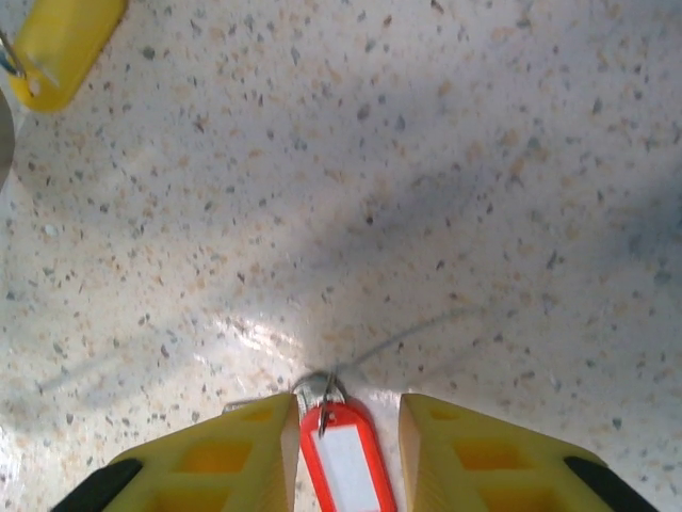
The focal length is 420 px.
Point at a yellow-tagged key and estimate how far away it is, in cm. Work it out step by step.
Location: (61, 41)
Edges: (24, 21), (92, 63)
Size in pixels = sqrt((92 - 24)^2 + (63 - 21)^2) = 80 px
Real size ≈ 2.3 cm
Distance from the camera = focal length * real size / size in pixels = 420 * 2.3 / 80 = 12.1 cm
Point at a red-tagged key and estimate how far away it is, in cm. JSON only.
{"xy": [345, 461], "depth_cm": 12.3}
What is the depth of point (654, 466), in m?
0.108
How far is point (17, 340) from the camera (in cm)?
13.8
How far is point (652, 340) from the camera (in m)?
0.104
